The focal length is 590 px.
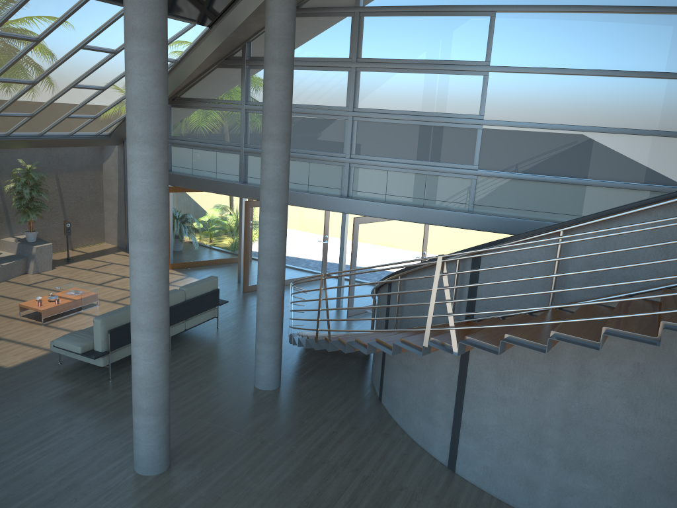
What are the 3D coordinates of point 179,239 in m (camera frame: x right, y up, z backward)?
(-3.77, 0.35, -13.92)

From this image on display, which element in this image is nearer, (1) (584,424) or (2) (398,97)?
(1) (584,424)

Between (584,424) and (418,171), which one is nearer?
(584,424)

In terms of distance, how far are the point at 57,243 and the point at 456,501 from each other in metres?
12.3

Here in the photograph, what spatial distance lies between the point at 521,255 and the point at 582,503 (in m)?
2.44

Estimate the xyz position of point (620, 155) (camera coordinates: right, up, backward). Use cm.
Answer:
(467, 163, -971)

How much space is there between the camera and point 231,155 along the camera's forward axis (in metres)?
12.8

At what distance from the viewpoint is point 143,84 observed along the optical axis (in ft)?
17.4

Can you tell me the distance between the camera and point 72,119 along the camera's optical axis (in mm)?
12333

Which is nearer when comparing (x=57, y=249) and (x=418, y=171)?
(x=418, y=171)

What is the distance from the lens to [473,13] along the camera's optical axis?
997 cm

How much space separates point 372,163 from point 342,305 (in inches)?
118

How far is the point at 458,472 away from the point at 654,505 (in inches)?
78.1

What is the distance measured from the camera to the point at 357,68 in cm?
1097

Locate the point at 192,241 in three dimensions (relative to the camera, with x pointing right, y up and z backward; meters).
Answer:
(-3.52, 0.29, -14.11)

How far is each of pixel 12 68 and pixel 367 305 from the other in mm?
7424

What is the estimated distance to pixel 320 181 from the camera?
1178cm

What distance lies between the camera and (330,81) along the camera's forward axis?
11.3m

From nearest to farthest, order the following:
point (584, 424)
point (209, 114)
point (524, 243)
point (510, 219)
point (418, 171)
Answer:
1. point (524, 243)
2. point (584, 424)
3. point (510, 219)
4. point (418, 171)
5. point (209, 114)

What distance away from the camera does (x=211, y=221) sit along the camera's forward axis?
46.8ft

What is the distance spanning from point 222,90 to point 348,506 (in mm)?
9396

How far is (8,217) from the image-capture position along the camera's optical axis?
529 inches

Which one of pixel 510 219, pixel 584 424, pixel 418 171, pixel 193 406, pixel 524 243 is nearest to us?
pixel 524 243
